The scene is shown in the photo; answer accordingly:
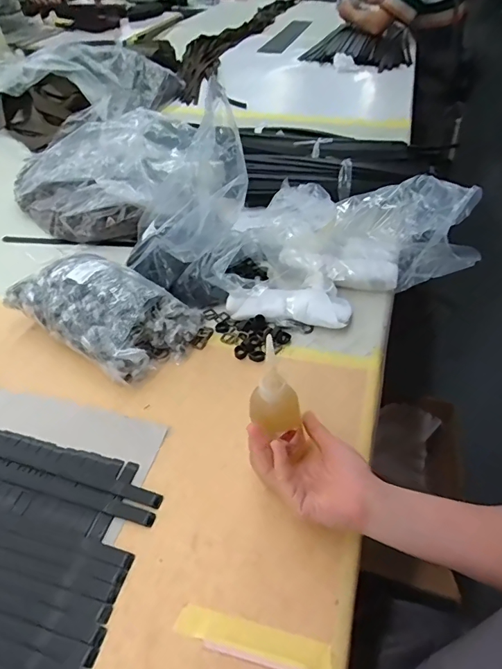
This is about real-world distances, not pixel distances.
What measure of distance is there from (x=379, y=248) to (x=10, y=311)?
59.6 cm

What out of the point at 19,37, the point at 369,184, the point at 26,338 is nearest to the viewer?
the point at 26,338

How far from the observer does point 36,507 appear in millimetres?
473

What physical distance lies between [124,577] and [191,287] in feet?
1.354

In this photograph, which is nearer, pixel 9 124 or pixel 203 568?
pixel 203 568

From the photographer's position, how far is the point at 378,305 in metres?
0.694

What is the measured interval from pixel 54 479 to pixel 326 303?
1.422 feet

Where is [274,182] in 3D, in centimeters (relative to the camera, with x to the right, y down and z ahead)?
(4.9, -31.5, 89.2)

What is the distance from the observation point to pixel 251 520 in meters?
0.461

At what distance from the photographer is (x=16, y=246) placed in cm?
87.1

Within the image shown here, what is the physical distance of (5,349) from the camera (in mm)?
653

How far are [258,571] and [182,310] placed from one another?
35.7 centimetres

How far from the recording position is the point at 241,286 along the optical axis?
680 mm

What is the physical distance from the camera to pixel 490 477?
1251 mm

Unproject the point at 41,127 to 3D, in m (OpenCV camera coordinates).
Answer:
(-0.618, -0.612, 1.276)

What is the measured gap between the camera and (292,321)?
651 millimetres

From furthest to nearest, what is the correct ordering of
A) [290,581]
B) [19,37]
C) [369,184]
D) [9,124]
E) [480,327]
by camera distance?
[19,37] → [9,124] → [480,327] → [369,184] → [290,581]

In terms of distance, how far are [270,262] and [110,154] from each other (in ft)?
1.344

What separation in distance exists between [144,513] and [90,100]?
4.183ft

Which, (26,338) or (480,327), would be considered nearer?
(26,338)

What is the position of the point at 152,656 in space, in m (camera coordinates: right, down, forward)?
(-0.087, 0.284, 0.380)

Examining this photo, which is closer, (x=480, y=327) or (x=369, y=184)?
(x=369, y=184)

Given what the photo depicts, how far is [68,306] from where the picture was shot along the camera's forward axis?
1.999 ft
